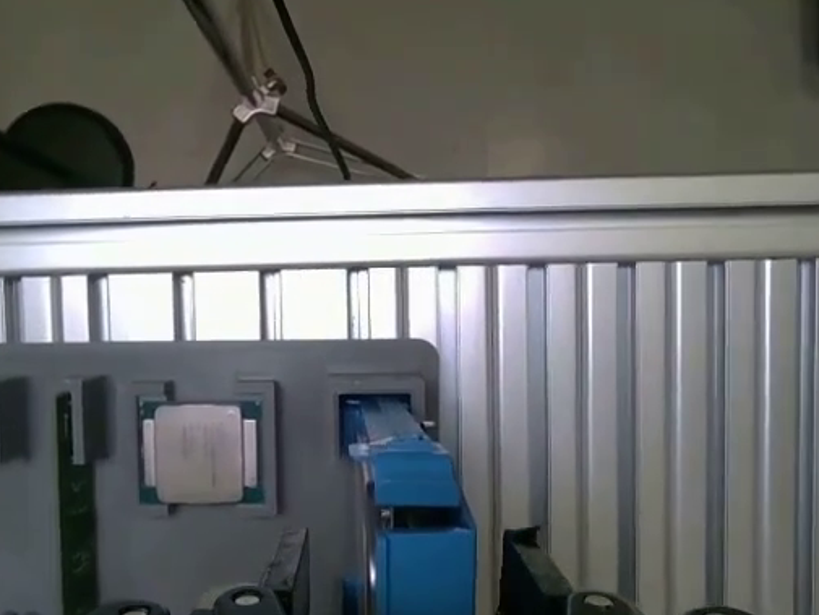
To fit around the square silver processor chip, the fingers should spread 3.8 cm.
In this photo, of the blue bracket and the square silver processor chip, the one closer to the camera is the blue bracket.
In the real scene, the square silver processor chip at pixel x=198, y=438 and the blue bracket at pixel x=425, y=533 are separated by 15.9 cm, point to point.
